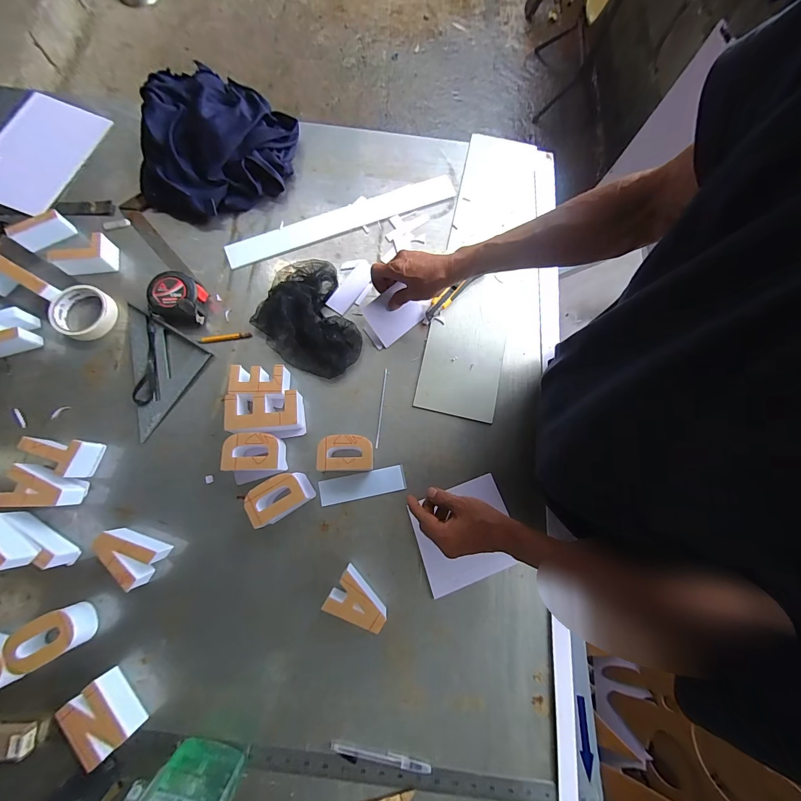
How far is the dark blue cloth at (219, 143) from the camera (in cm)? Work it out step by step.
Opposite edges: (198, 61), (198, 224)
Actual span parallel to the image plane ≈ 30.0 cm
Span in the image = 224 − 61 = 163 px
Focal length ≈ 340 px
Distance = focal length × actual span / span in the image = 340 × 30.0 / 163 = 62.6 cm
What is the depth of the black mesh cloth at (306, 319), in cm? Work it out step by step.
Opposite edges: (274, 278), (357, 361)
Actual span parallel to the image plane ≈ 20.2 cm
Span in the image = √((357 − 274)² + (361 − 278)²) = 117 px
Distance = focal length × actual span / span in the image = 340 × 20.2 / 117 = 58.7 cm
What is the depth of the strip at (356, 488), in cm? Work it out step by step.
Opposite edges: (319, 495), (404, 476)
Actual span parallel to the image plane ≈ 13.9 cm
Span in the image = √((404 − 319)² + (495 − 476)²) = 87 px
Distance = focal length × actual span / span in the image = 340 × 13.9 / 87 = 54.3 cm
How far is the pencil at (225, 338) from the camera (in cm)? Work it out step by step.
Opposite edges: (199, 341), (252, 334)
Actual span parallel to the image plane ≈ 9.3 cm
Span in the image = √((252 − 199)² + (341 − 334)²) = 53 px
Distance = focal length × actual span / span in the image = 340 × 9.3 / 53 = 59.7 cm
